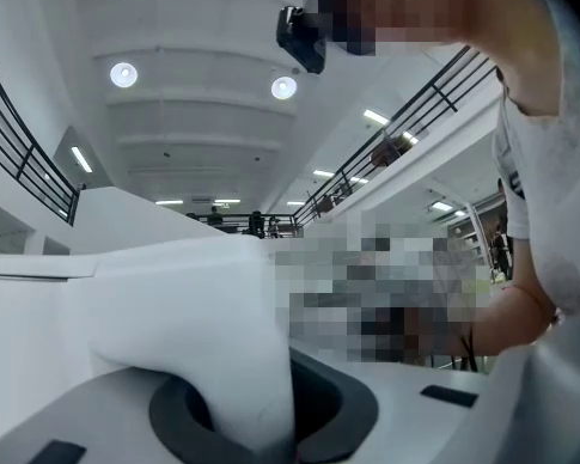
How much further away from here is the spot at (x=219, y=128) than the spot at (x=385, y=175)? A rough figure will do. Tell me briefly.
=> Depth difference is 1.2 m.
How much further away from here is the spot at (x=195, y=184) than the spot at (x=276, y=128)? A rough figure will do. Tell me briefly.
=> Depth difference is 0.9 m.
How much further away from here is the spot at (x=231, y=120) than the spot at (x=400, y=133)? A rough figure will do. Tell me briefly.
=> Depth difference is 0.9 m.
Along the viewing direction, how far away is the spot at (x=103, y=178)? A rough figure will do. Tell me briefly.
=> Depth: 3.0 m.
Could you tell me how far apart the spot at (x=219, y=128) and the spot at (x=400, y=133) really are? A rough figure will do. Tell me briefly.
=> That's roughly 4.2 m.
